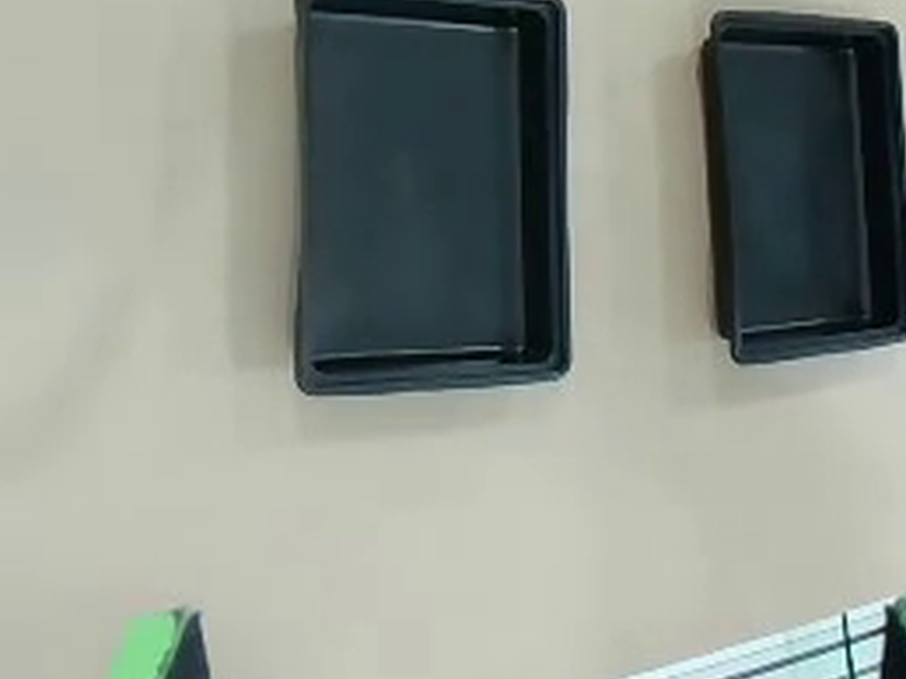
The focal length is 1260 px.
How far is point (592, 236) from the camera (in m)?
0.653
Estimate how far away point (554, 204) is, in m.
0.614
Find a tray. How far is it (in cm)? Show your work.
Pixel: (432, 85)
Edge pixels: (302, 183), (564, 183)
Apparent span = 564 − 302 = 262 px
Actual span ≈ 12.7 cm
Distance from the camera = focal length × actual span ÷ apparent span = 1260 × 12.7 ÷ 262 = 61.1 cm
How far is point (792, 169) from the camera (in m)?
0.718
